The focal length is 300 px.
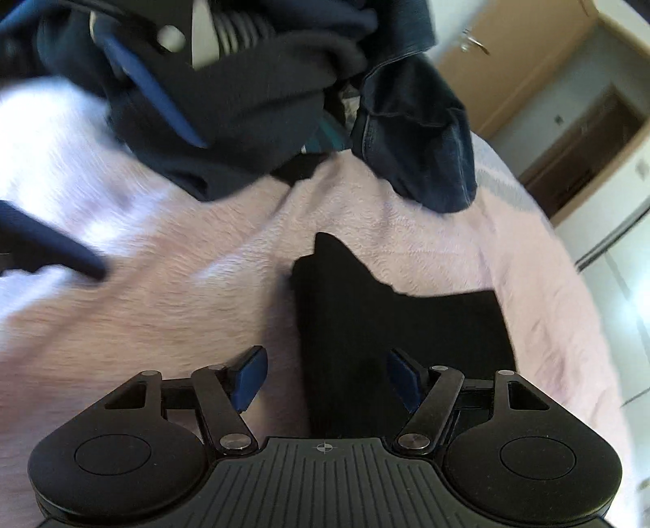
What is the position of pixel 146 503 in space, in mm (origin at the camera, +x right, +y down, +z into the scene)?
(-29, 37, 35)

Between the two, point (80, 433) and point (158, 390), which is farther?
point (158, 390)

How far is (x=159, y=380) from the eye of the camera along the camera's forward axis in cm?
8.0

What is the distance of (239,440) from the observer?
5.8cm

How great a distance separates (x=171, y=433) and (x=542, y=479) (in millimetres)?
79

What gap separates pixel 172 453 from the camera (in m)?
0.050

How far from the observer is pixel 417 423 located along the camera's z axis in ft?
0.211

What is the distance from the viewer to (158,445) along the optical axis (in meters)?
0.051

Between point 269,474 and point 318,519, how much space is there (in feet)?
0.045

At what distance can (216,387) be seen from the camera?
0.081m

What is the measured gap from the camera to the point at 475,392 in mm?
82

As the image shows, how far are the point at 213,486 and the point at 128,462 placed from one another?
19mm

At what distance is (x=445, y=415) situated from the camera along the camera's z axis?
0.067 m

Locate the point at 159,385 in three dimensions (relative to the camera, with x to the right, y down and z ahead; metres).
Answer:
(-0.047, 0.030, 0.077)

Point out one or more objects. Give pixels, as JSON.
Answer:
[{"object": "black garment", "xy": [366, 317]}, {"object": "wooden door", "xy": [508, 61]}, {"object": "pink bedspread", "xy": [163, 309]}]

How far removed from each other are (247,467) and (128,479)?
2.4cm

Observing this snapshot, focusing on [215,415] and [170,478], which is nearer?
[170,478]
